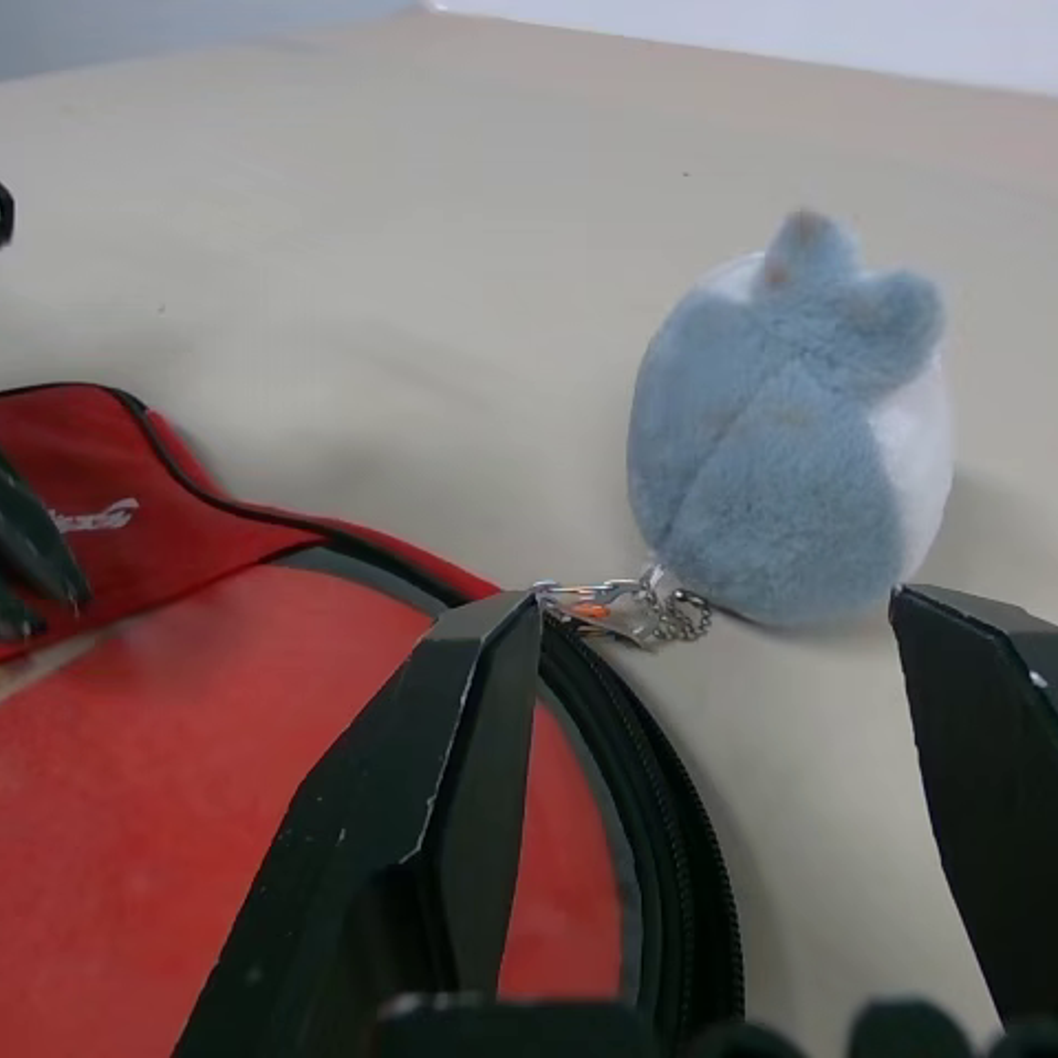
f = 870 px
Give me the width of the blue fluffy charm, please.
6.4 centimetres
